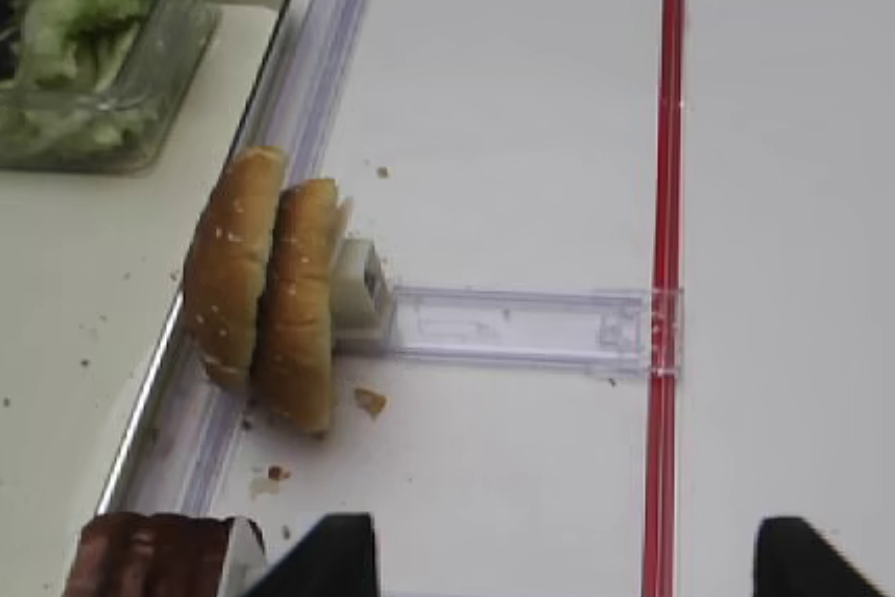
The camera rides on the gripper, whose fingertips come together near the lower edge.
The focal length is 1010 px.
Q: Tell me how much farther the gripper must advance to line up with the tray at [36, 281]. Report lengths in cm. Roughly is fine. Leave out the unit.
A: 30
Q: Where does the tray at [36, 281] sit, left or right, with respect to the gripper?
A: left
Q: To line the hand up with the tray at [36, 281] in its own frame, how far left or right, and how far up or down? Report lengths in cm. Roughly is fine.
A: left: 22 / down: 7
